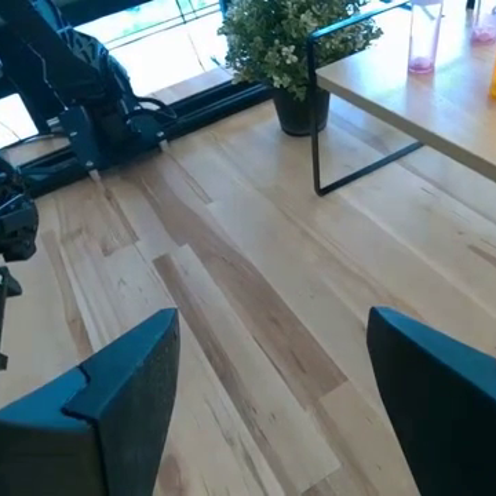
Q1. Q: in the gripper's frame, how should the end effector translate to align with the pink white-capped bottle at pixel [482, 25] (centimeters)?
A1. Right 20.7 cm, up 10.4 cm

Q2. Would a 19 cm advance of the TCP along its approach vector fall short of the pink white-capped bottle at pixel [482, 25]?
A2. Yes

